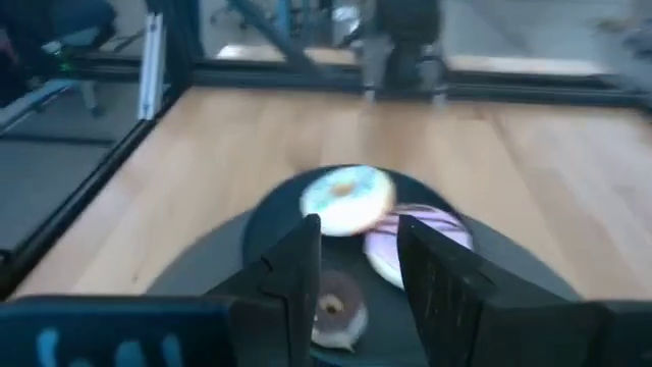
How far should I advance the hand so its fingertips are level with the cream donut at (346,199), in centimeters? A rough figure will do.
Approx. 16cm.
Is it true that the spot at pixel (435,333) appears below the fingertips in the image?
Yes.
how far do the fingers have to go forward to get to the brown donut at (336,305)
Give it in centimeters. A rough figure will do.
Approx. 9cm.
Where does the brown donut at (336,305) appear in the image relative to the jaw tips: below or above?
Below.
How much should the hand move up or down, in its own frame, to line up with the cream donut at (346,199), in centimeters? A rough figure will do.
Down by 5cm.
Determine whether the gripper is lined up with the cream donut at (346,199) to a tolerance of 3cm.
No.
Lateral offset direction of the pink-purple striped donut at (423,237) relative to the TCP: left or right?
Right.
